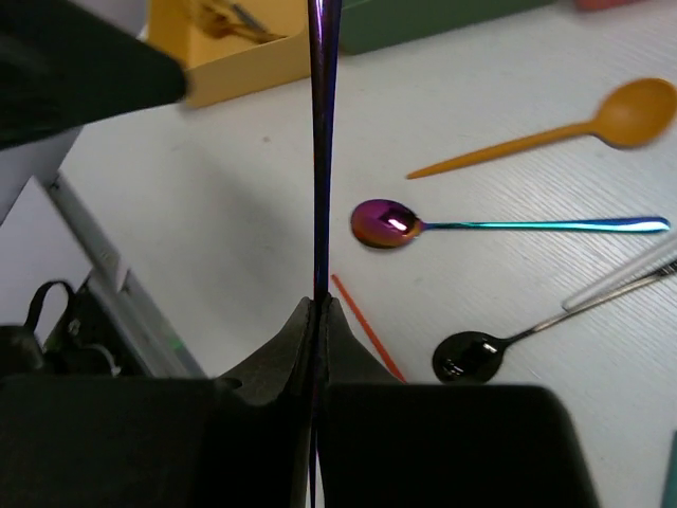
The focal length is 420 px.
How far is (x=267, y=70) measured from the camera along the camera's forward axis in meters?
0.37

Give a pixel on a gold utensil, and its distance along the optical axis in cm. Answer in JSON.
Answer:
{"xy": [226, 16], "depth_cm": 43.3}

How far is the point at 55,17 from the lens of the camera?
0.15m

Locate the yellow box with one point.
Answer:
(233, 52)

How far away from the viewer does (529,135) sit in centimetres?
29.7

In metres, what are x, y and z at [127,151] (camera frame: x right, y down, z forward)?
(-0.249, -0.128, 0.484)

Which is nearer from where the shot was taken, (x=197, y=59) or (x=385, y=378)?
(x=385, y=378)

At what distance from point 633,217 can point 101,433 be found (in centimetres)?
31.7

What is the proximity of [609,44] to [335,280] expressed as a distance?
26.0cm

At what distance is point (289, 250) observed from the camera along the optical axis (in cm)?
37.4

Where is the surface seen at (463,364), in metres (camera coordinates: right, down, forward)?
(0.090, 0.075, 0.296)

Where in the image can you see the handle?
[322,238]

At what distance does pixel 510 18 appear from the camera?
0.31 meters

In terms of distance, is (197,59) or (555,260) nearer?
(555,260)

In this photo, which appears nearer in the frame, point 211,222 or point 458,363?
point 458,363

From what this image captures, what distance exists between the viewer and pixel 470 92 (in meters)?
0.32

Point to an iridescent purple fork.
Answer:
(321, 159)

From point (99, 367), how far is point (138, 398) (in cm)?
45.5

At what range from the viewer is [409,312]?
32.1 cm

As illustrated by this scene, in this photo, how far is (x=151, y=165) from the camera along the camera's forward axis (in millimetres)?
463

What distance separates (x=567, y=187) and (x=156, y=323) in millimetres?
401
